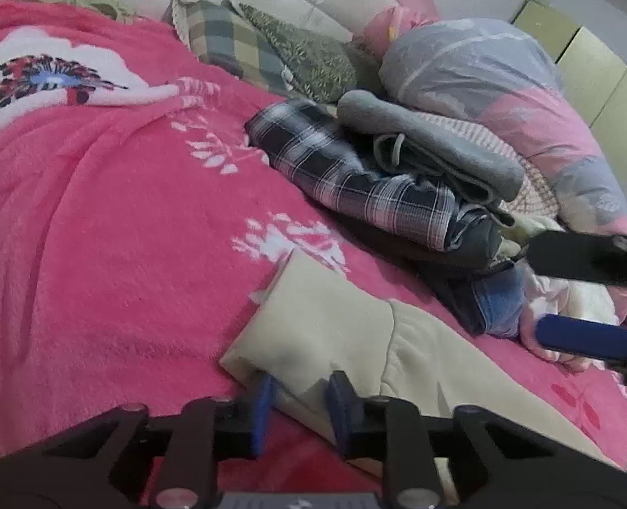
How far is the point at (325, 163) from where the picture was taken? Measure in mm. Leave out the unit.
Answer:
398
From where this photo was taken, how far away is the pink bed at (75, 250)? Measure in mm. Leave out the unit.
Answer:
175
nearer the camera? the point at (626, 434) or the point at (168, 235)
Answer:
point at (168, 235)
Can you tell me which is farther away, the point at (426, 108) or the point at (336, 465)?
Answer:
point at (426, 108)
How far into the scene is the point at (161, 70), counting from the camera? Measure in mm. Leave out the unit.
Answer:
449
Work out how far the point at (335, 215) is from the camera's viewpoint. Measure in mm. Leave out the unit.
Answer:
386
